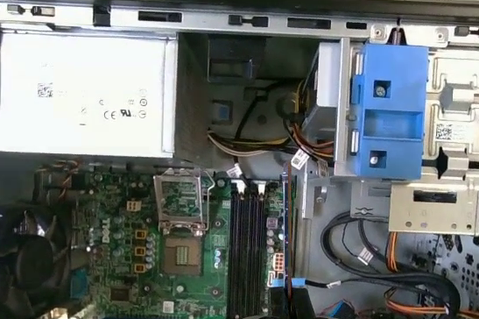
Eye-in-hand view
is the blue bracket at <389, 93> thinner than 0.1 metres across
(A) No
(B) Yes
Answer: (B) Yes
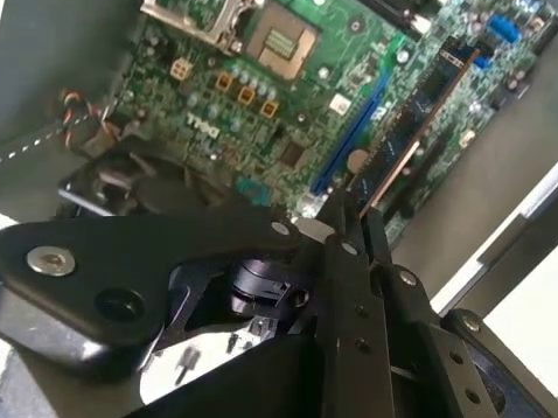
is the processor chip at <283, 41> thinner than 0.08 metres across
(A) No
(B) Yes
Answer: (B) Yes
